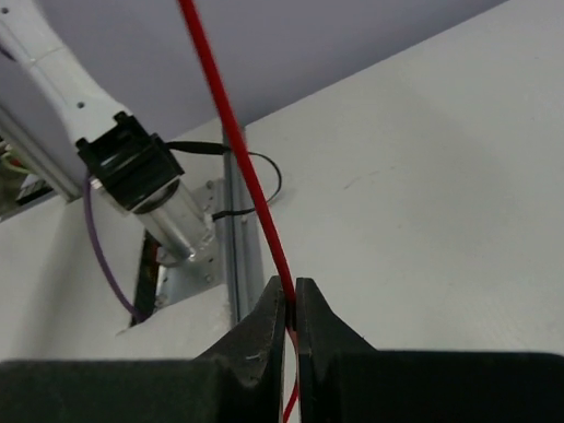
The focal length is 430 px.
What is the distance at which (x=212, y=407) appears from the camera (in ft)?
0.13

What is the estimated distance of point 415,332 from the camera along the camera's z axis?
330 millimetres

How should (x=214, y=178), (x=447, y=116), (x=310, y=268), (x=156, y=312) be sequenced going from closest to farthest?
(x=310, y=268), (x=156, y=312), (x=447, y=116), (x=214, y=178)

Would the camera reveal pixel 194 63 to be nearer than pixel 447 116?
No

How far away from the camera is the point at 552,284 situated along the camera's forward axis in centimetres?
31.0

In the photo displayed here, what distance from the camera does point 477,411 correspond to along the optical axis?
0.03m

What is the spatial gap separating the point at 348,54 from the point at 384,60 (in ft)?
0.21

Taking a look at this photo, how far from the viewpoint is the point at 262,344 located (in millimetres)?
88

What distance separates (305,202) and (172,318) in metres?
0.20

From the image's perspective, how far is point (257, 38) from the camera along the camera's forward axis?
682mm

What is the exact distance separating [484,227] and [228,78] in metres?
0.49

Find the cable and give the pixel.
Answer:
(226, 109)

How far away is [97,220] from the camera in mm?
689

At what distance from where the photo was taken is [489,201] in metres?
0.39

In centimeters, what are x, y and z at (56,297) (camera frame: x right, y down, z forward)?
(-30.4, 11.6, 58.2)

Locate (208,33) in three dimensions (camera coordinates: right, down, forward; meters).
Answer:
(-0.114, -0.275, 0.670)

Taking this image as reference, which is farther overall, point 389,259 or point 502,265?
point 389,259

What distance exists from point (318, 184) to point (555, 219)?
0.25 metres
